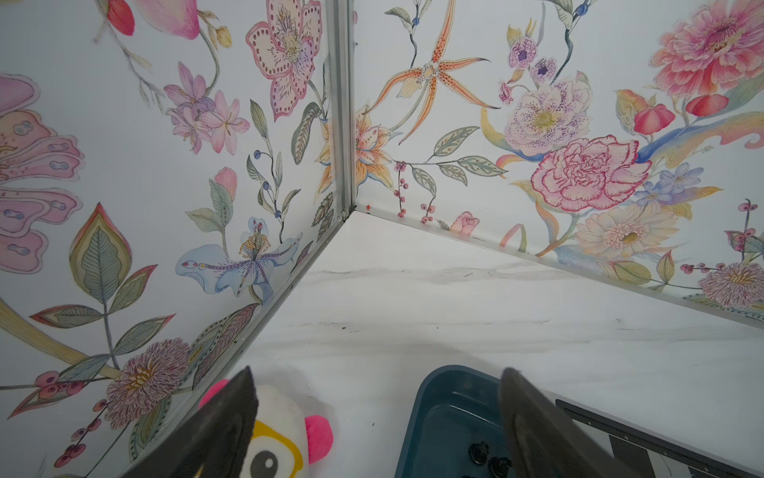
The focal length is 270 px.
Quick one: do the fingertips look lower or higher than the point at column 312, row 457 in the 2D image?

Higher.

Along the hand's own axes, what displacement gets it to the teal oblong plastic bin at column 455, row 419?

9.1 cm to the right, 23.2 cm down, 12.4 cm forward.

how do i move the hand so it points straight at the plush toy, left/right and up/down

7.6 cm to the left, 18.1 cm down.

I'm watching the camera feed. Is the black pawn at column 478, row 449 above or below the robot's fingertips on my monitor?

Below.

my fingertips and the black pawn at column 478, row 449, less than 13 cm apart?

No.

